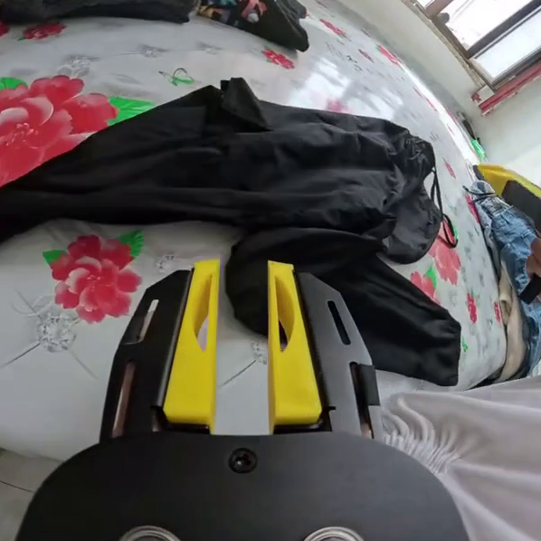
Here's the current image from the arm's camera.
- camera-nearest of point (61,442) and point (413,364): Point (61,442)
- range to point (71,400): 15.6 cm
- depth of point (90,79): 23.6 cm
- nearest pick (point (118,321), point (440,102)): Point (118,321)
